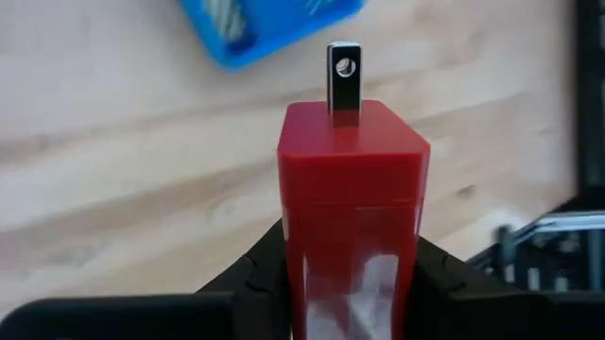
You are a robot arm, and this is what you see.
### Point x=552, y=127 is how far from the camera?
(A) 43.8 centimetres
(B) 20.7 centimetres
A

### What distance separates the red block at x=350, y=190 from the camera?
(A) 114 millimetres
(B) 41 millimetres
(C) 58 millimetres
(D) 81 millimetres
C

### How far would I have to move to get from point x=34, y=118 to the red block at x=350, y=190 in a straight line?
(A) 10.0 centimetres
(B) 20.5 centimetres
B

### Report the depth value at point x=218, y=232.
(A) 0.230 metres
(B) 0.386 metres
A

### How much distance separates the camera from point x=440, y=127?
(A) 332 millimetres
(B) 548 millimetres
A

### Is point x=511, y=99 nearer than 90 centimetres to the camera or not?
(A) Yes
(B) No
A

